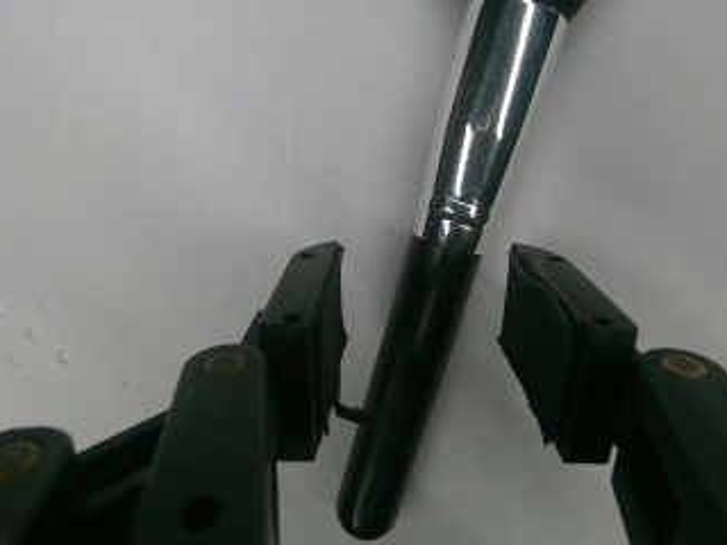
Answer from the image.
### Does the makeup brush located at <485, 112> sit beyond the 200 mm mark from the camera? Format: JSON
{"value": false}

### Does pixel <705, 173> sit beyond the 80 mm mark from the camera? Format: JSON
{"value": true}

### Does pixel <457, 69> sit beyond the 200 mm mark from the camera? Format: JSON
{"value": false}

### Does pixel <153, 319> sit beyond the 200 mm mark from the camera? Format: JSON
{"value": false}

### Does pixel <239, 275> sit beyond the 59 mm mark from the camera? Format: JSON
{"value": true}

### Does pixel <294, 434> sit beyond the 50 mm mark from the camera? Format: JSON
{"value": true}

